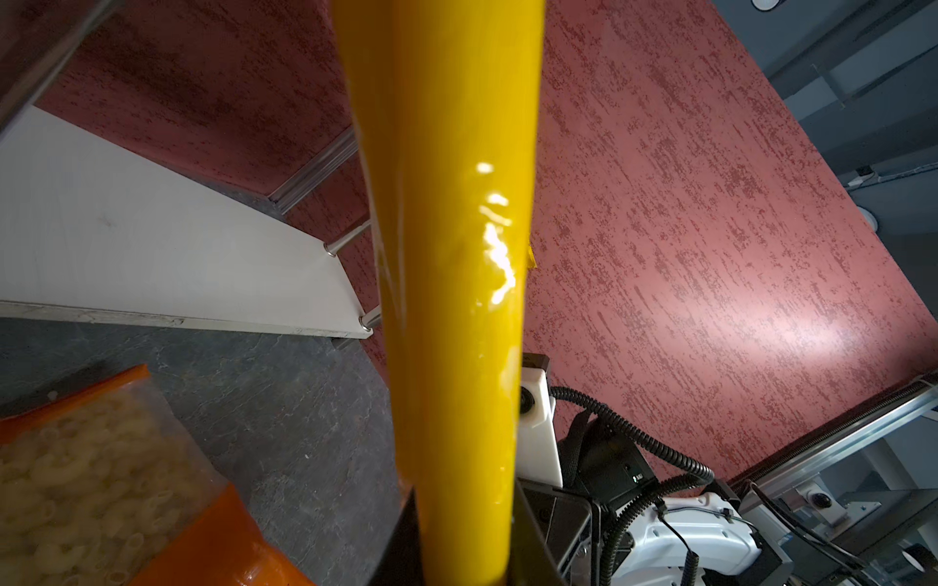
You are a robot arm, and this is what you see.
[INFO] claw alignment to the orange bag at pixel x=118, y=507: left by 22.5 cm, down by 12.7 cm
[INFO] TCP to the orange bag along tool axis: 7.4 cm
